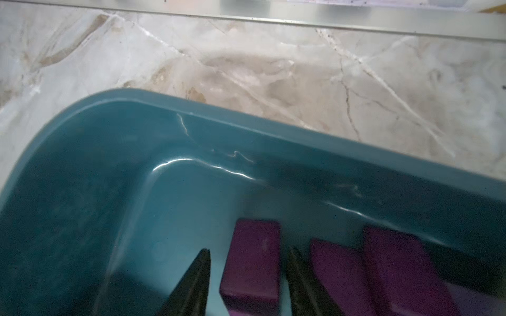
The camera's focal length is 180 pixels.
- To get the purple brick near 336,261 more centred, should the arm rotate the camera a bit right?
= yes
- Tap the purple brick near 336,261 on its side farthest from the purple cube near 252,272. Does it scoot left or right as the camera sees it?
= left
